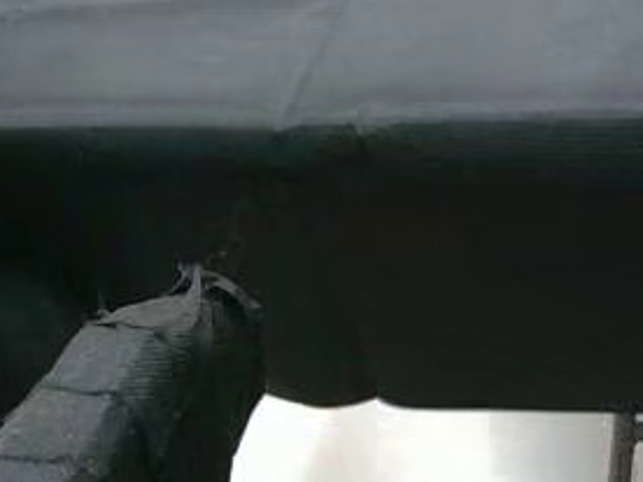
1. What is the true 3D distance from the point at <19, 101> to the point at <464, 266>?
5.8 in
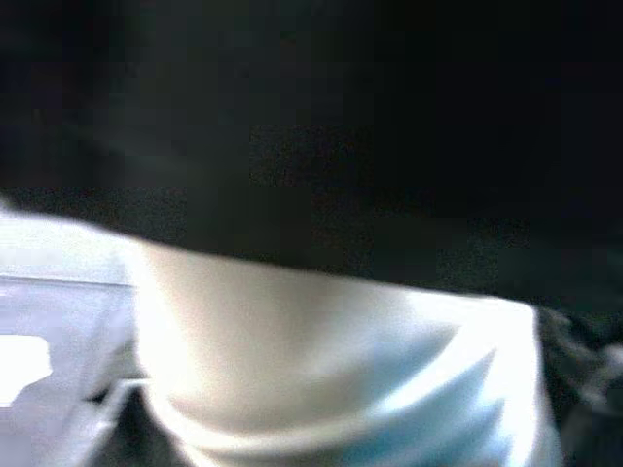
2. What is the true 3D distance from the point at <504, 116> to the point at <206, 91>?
2.0 in
